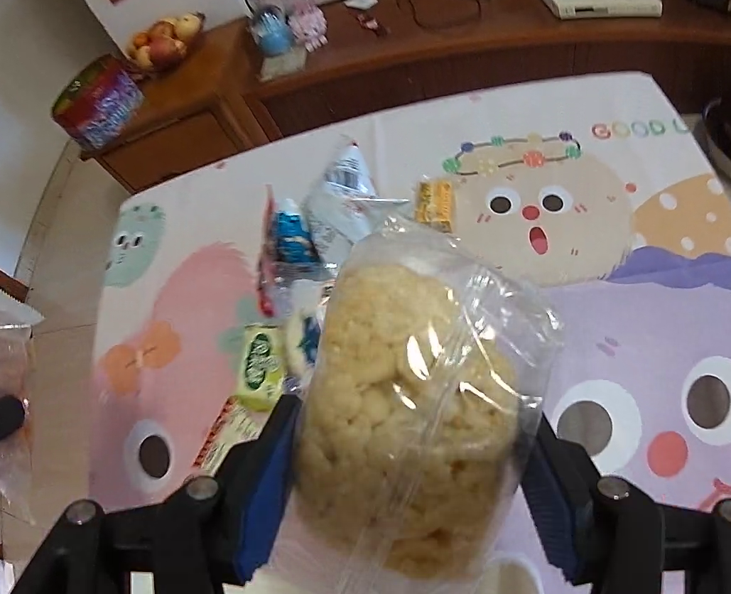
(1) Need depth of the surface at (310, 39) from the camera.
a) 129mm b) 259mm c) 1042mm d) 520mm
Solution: c
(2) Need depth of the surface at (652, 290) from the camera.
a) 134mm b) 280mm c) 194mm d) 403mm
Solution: b
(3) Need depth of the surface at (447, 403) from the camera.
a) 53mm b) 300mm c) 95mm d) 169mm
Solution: c
